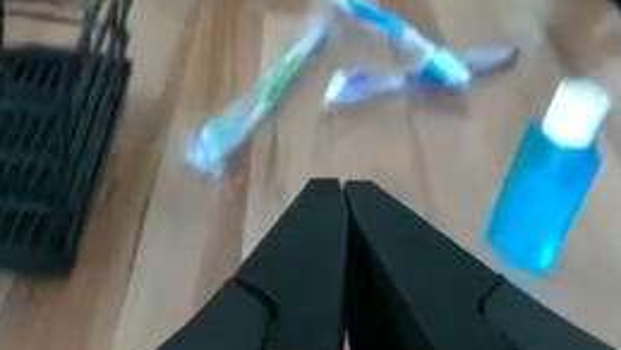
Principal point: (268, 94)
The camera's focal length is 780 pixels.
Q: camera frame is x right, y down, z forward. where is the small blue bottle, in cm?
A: [12.5, 2.9, 33.2]
